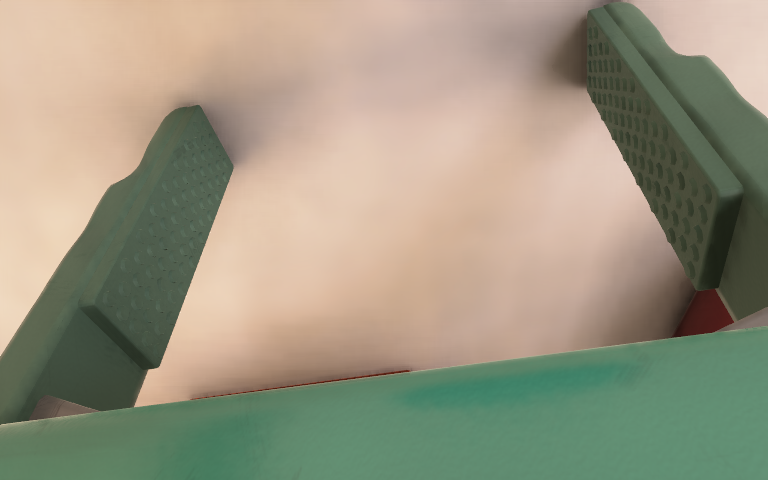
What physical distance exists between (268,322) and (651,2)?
0.540 feet

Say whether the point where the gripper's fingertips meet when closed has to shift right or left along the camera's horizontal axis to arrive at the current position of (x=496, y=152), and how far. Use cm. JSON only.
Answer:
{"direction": "right", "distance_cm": 3.1}

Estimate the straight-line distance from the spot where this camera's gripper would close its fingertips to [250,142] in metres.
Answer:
0.04

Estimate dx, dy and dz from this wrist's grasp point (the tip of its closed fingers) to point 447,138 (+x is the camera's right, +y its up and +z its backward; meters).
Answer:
(0.016, -0.010, -0.009)

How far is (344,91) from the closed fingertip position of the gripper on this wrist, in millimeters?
12

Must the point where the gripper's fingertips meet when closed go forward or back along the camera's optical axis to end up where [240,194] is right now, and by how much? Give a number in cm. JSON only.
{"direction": "forward", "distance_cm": 2.4}

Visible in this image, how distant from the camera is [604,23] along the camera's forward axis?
0.12 meters

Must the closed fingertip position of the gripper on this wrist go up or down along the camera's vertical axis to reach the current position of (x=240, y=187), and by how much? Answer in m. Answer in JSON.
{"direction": "down", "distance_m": 0.022}

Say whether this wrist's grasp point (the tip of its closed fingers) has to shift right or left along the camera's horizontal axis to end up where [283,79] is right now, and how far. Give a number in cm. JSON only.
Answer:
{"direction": "left", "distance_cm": 2.8}

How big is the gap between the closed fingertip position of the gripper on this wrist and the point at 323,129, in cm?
2.1

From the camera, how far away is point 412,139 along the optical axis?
150 mm

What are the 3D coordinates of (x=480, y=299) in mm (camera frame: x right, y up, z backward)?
(36, -22, -198)

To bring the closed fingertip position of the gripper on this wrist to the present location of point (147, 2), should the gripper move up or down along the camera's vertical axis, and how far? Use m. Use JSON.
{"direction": "up", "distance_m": 0.018}

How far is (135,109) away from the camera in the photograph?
5.69 inches

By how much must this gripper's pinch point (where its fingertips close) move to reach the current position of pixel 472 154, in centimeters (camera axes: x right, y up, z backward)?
(2.4, -1.3, -1.2)

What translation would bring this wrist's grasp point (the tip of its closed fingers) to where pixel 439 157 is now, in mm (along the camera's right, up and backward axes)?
(15, -14, -13)

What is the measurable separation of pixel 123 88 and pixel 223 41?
32mm

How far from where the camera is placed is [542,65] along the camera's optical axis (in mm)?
135

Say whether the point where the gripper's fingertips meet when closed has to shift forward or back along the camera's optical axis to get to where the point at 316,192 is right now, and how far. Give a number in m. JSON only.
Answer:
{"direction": "forward", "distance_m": 0.023}

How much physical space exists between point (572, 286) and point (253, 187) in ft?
0.39
